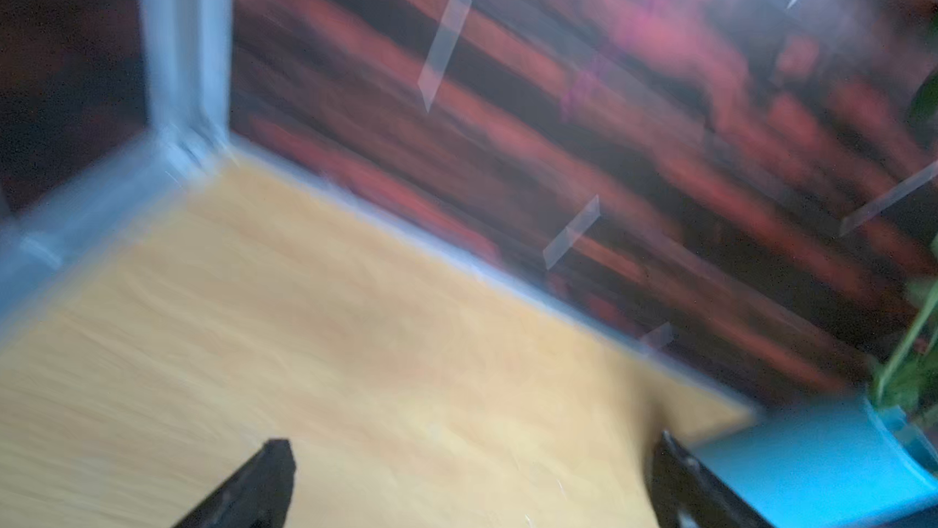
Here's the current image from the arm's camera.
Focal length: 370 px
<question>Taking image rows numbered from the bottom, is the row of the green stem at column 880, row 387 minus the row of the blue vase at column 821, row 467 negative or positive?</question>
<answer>positive</answer>
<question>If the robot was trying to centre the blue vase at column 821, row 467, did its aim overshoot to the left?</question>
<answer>yes</answer>
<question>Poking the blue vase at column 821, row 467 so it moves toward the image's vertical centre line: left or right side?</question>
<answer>right</answer>
